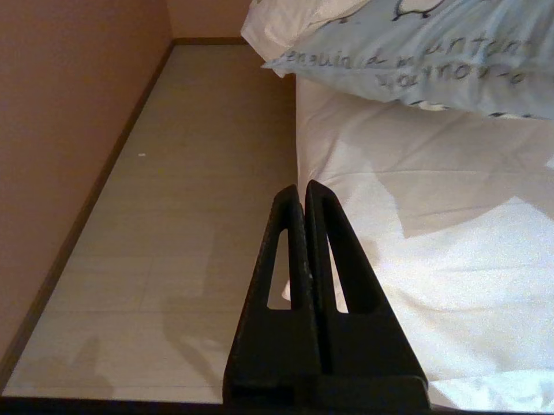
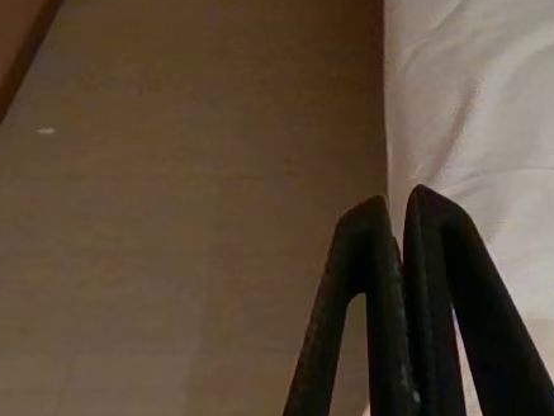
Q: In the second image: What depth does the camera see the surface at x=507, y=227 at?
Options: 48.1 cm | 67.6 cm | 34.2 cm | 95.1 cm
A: 48.1 cm
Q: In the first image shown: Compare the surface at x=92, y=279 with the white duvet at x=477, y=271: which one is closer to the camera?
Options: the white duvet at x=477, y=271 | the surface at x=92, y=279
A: the white duvet at x=477, y=271
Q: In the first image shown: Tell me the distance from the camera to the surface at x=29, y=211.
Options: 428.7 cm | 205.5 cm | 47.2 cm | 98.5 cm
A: 98.5 cm
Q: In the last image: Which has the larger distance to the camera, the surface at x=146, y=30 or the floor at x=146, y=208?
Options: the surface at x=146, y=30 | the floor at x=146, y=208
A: the surface at x=146, y=30
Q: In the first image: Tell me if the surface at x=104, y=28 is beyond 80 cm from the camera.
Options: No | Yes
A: Yes
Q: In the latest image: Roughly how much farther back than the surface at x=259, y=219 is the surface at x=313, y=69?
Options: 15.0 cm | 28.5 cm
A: 28.5 cm
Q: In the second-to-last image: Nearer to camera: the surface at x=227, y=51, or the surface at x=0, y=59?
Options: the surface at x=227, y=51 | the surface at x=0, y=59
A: the surface at x=0, y=59
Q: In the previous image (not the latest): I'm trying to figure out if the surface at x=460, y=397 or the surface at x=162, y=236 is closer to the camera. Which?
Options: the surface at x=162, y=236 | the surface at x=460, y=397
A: the surface at x=460, y=397
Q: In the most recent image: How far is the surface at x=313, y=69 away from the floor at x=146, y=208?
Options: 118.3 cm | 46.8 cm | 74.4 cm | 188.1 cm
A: 46.8 cm
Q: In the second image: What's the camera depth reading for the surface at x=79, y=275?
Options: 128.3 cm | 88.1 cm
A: 128.3 cm
